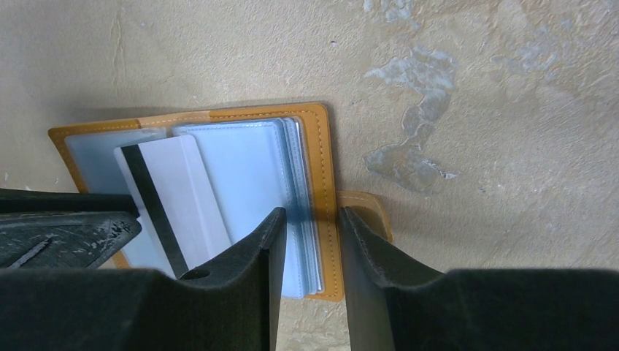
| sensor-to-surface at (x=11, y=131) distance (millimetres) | 212 |
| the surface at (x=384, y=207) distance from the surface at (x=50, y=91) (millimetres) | 203 |
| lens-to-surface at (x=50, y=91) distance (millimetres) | 186 |
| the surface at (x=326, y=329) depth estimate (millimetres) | 187 |
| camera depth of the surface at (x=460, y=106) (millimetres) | 119 |
